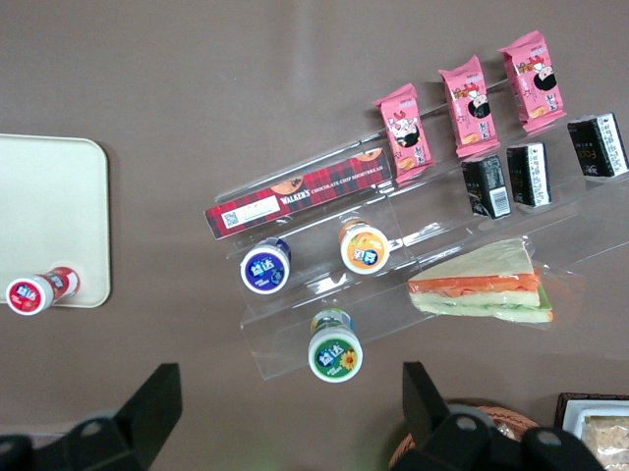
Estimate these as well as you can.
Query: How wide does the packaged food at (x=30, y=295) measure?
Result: 2 inches
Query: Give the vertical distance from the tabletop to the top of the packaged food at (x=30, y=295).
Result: 3 inches
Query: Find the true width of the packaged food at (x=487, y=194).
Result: 2 inches
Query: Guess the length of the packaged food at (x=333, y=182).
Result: 9 inches
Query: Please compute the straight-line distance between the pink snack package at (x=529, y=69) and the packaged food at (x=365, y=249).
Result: 13 inches
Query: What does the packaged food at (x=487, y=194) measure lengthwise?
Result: 3 inches
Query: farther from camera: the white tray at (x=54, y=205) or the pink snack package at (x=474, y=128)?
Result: the white tray
